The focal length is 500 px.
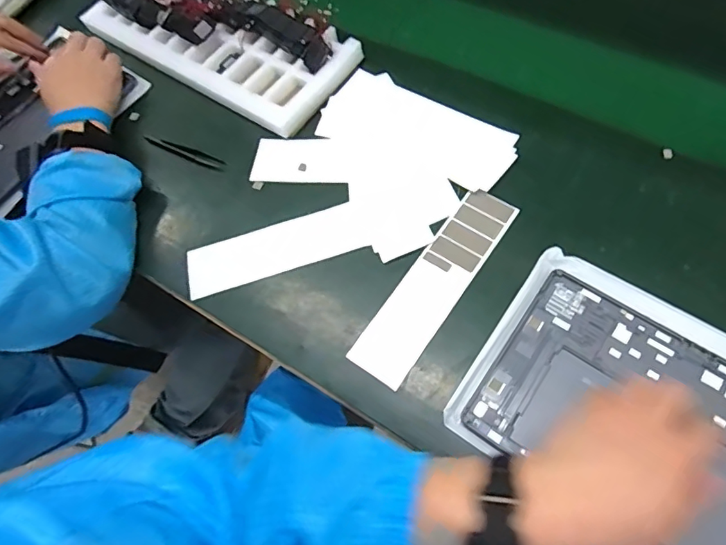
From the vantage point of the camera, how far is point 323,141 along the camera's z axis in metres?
0.583

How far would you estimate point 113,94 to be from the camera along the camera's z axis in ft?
2.150

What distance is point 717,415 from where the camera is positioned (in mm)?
381

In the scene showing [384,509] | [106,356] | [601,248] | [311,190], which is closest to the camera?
[384,509]

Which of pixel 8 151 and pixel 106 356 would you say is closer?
pixel 8 151

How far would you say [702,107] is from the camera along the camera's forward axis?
2.160 feet

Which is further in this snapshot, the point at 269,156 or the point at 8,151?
the point at 8,151

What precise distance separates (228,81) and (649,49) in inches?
25.76

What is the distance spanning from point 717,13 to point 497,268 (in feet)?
1.974

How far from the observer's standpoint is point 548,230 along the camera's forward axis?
47.6 cm

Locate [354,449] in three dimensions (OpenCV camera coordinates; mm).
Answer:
(-3, 114, 334)

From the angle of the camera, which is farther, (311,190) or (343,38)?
(343,38)

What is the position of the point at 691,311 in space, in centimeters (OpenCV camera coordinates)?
(30.0, 3.5, 42.6)

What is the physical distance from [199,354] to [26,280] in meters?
0.511

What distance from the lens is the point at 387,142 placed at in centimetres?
61.3

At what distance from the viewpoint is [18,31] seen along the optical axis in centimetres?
73.2

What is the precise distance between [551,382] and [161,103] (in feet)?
1.868

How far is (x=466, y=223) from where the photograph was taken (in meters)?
0.503

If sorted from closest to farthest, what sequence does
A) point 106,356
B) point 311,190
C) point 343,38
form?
1. point 311,190
2. point 343,38
3. point 106,356

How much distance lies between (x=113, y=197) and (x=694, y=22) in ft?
2.768

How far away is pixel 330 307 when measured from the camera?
0.488 metres

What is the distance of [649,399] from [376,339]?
235 mm

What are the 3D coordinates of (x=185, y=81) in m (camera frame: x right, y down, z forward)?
(-0.216, -0.241, 0.653)
